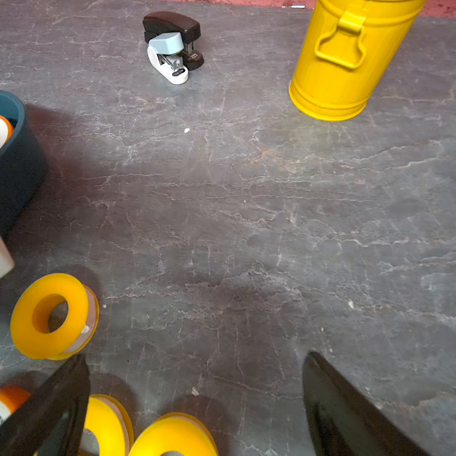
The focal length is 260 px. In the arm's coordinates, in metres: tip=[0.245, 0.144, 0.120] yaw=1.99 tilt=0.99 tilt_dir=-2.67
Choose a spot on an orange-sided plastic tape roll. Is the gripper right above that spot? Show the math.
Orange-sided plastic tape roll: pixel (42, 344)
Where the gripper would land: (204, 375)
Error right in the image ~ -0.114 m
Error up in the image ~ 0.017 m
Image right, in the arm's axes = (cos(yaw), sin(yaw)) = (cos(1.99), sin(1.99)) = (-0.407, 0.913)
Image up, in the arm's axes = (-sin(yaw), cos(yaw)) = (-0.913, -0.407)
Move = error right * image right + error up * image up = -0.114 * (-0.407, 0.913) + 0.017 * (-0.913, -0.407) = (0.031, -0.111) m
Goal = tip + move = (0.245, 0.144) + (0.031, -0.111) = (0.276, 0.033) m
Distance to move = sqrt(0.031**2 + (-0.111)**2) = 0.115 m
Lined up (within 0.02 m)? 0.115 >= 0.02, so no
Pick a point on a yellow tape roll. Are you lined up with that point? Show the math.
Yellow tape roll: pixel (177, 433)
Where the gripper would land: (204, 375)
Error right in the image ~ -0.015 m
Error up in the image ~ -0.029 m
Image right, in the arm's axes = (cos(yaw), sin(yaw)) = (cos(1.99), sin(1.99)) = (-0.407, 0.913)
Image up, in the arm's axes = (-sin(yaw), cos(yaw)) = (-0.913, -0.407)
Move = error right * image right + error up * image up = -0.015 * (-0.407, 0.913) + (-0.029) * (-0.913, -0.407) = (0.033, -0.002) m
Goal = tip + move = (0.245, 0.144) + (0.033, -0.002) = (0.278, 0.142) m
Distance to move = sqrt(0.033**2 + (-0.002)**2) = 0.033 m
Lined up (within 0.02 m)? 0.033 >= 0.02, so no
